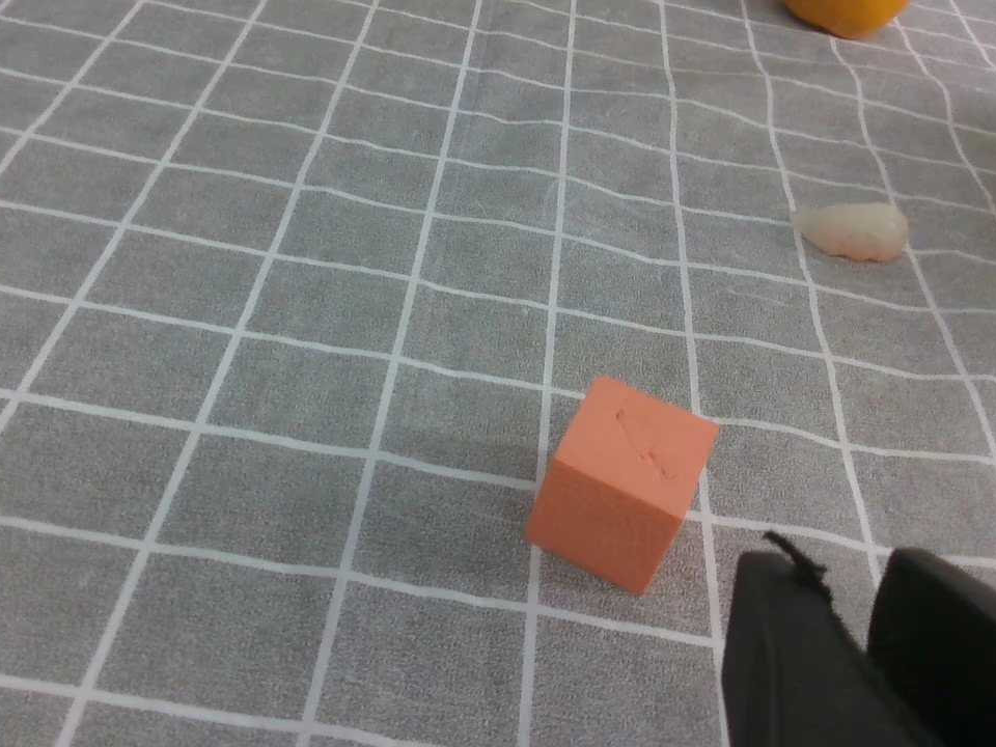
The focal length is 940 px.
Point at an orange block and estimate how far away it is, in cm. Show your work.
Location: (621, 481)
Edge pixels: (580, 568), (658, 400)
Apparent size = √((658 − 580)² + (568 − 400)²) = 185 px
Real size ≈ 4.7 cm
Distance from the camera = focal length × real size ÷ apparent size = 940 × 4.7 ÷ 185 = 23.9 cm
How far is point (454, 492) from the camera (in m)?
0.252
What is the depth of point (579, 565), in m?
0.241
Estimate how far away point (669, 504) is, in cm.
22.1
